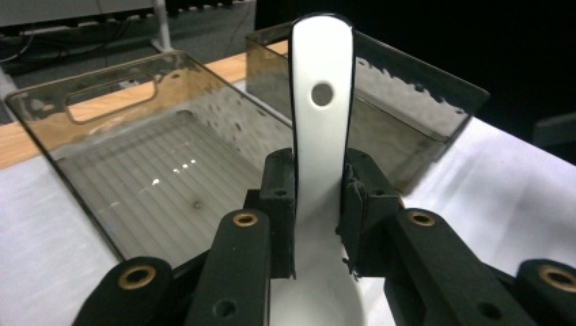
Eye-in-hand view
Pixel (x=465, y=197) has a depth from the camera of 324 mm.
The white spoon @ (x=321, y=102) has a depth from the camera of 89 mm.
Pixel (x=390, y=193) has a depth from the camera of 75 mm.
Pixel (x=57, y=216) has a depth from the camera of 240 mm.
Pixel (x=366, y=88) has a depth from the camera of 449 mm.
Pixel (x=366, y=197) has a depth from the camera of 75 mm.
